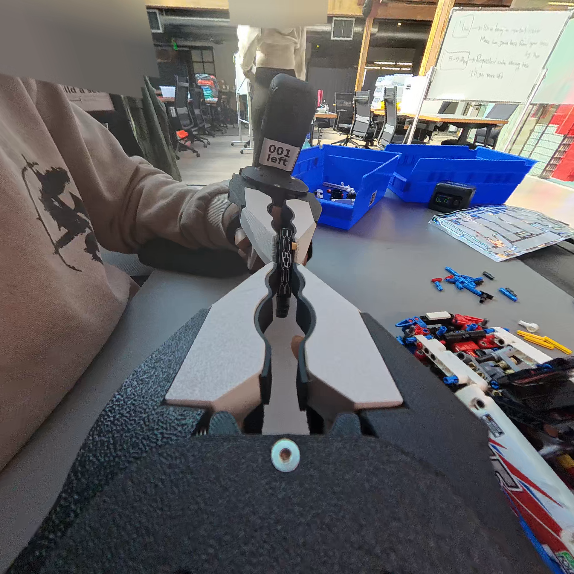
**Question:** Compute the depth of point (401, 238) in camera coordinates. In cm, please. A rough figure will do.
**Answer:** ~45 cm

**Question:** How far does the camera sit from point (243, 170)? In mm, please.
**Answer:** ~245 mm

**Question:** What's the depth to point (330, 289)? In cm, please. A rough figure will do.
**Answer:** ~11 cm

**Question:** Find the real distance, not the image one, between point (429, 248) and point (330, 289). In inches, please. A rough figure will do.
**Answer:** ~16 in

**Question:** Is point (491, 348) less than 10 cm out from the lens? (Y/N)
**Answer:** N

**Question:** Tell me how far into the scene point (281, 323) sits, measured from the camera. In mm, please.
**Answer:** ~273 mm

